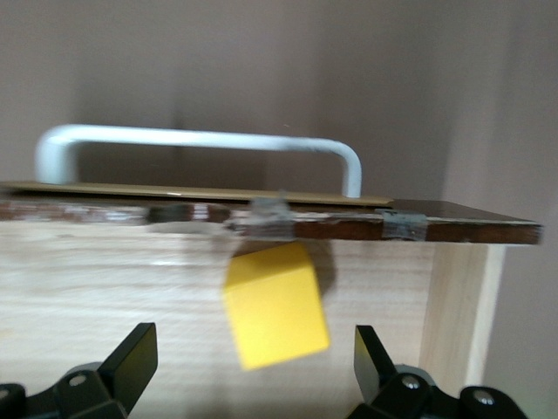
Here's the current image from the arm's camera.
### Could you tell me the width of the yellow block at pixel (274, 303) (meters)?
I'd say 0.053m.

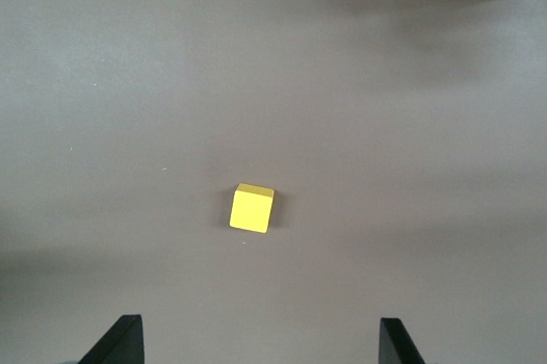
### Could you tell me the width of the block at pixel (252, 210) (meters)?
I'd say 0.053m.

